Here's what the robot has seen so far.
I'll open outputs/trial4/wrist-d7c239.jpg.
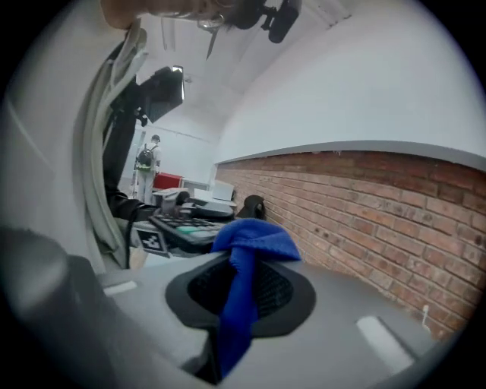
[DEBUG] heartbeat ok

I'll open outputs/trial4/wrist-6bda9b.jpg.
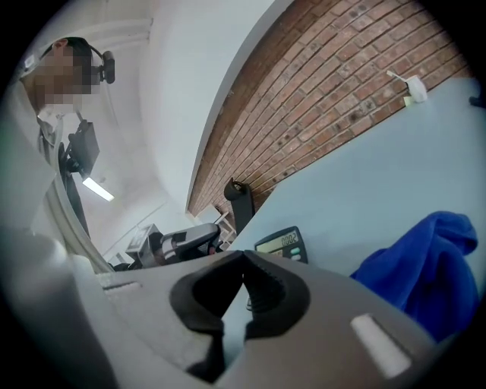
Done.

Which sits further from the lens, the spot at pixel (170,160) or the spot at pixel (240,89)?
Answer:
the spot at pixel (170,160)
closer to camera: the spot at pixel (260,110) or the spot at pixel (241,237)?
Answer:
the spot at pixel (241,237)
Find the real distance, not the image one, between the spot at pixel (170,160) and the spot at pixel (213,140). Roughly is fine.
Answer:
105cm
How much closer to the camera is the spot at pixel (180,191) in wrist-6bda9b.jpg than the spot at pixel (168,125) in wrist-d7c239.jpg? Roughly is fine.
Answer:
79cm
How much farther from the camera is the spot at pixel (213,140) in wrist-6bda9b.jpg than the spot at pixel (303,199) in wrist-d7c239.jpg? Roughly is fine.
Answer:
28cm
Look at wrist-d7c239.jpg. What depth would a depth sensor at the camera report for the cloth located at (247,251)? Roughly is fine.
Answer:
9cm
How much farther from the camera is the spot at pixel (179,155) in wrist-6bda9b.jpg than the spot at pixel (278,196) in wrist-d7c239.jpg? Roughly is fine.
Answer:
34cm
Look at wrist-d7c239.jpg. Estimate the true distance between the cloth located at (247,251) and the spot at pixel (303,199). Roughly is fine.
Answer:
75cm
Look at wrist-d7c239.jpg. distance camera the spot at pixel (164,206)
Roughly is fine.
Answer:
20cm
